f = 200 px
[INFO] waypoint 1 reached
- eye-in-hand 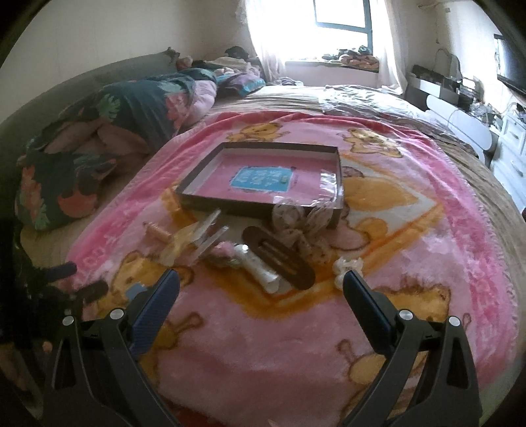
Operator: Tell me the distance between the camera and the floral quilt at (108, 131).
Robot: It's roughly 19.7 inches from the lens.
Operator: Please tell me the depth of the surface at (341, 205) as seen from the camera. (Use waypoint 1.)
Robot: 11.3 inches or so.
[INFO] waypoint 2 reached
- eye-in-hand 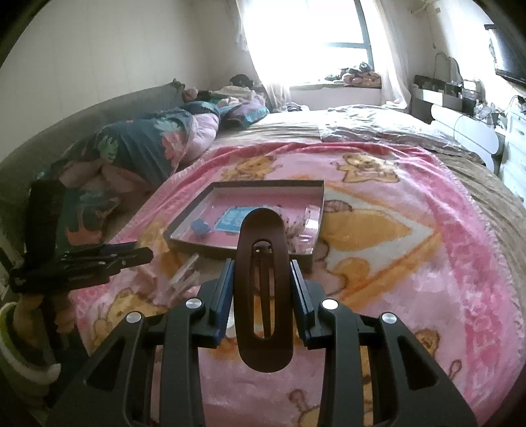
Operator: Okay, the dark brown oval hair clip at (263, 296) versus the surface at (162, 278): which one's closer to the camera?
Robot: The dark brown oval hair clip at (263, 296), by the look of it.
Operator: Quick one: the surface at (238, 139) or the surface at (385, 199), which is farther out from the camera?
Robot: The surface at (238, 139) is deeper.
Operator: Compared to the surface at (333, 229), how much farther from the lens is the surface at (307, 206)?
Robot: Roughly 2.5 inches farther from the camera.
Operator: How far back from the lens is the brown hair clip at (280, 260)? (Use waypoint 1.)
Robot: It's about 9.1 inches away.
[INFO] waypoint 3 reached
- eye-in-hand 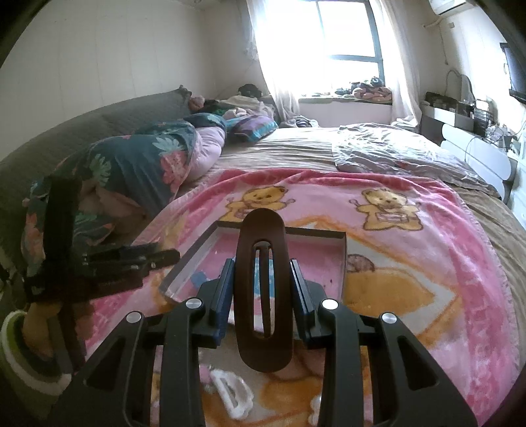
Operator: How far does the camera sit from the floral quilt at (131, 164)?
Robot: Roughly 19.3 inches.
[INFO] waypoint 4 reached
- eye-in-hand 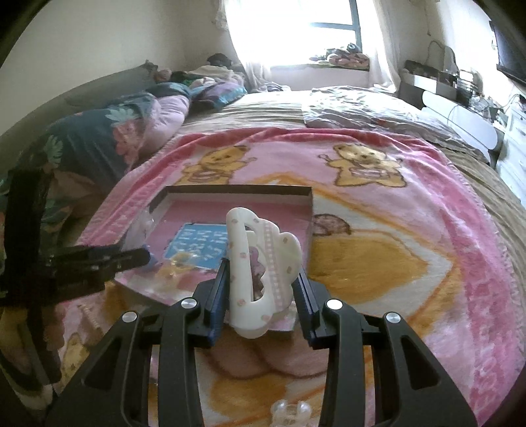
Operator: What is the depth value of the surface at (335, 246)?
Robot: I'd say 10.5 inches.
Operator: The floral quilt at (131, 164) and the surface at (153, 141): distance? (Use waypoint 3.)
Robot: Roughly 5.1 inches.
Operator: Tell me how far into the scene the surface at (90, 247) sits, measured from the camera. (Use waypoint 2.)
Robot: Its depth is about 7.2 inches.
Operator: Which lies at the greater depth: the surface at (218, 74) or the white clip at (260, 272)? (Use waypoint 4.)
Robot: It's the surface at (218, 74).
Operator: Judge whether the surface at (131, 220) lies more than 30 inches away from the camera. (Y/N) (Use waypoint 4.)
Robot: N.
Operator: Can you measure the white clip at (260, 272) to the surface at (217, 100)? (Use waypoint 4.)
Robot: ~49.1 inches
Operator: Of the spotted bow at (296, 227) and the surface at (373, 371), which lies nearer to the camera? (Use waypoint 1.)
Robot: The surface at (373, 371) sits closer.
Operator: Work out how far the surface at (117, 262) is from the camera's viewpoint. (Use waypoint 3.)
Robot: Somewhere near 5.7 inches.
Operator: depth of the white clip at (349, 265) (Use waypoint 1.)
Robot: 8.9 inches.
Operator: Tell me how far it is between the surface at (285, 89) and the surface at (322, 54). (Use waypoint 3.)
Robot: Roughly 35.5 inches.
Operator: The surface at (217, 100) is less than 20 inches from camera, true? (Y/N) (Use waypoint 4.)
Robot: N.
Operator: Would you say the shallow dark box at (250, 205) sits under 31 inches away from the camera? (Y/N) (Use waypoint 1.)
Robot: Y.
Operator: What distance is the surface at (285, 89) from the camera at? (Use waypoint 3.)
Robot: I'd say 88.8 inches.
